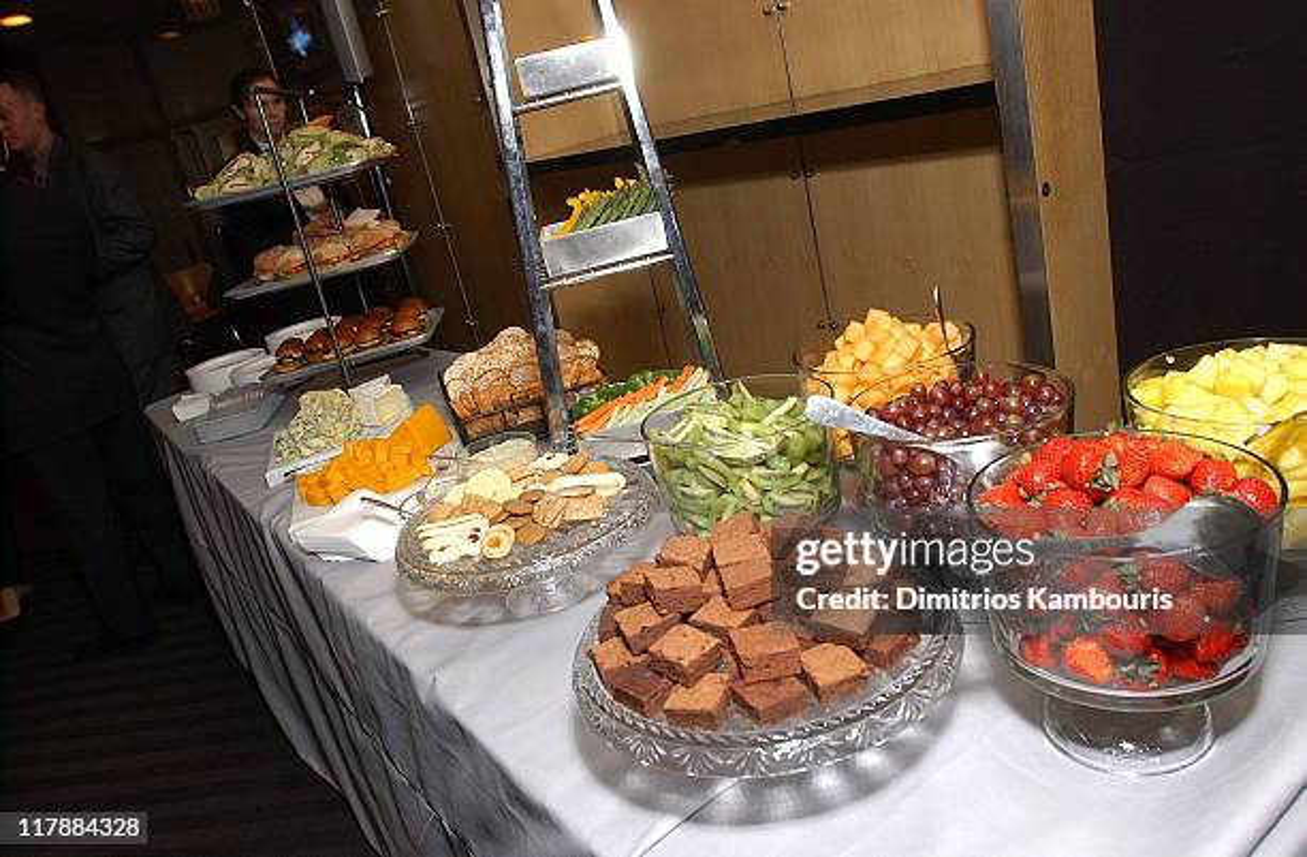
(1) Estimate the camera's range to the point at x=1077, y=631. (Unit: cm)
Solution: 106.0 centimetres.
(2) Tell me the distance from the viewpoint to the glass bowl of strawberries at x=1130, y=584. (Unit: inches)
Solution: 40.0 inches.
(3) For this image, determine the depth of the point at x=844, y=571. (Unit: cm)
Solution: 117.8 centimetres.
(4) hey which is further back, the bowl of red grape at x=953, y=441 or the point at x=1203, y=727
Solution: The bowl of red grape at x=953, y=441.
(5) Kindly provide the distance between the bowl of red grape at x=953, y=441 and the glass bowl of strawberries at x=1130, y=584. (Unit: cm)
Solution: 30.1 centimetres.
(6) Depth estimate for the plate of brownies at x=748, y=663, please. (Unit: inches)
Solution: 45.5 inches.
